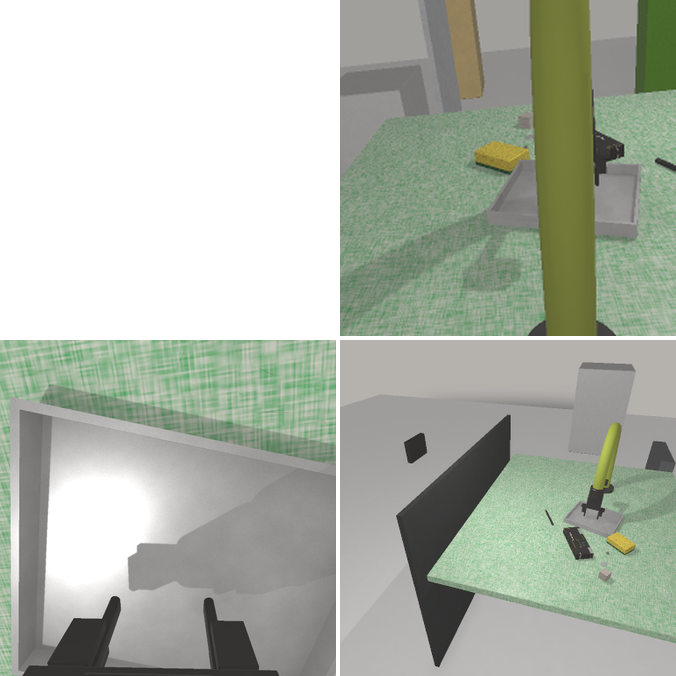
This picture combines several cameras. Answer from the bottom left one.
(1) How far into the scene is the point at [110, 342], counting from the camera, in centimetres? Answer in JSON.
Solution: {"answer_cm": 11.6}
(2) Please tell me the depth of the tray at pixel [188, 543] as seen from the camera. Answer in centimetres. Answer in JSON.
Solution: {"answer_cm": 13.9}
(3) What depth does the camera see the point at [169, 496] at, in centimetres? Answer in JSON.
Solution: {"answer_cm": 13.2}
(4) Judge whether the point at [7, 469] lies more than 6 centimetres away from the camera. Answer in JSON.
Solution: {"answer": true}
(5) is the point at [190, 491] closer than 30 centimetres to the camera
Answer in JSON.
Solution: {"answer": true}
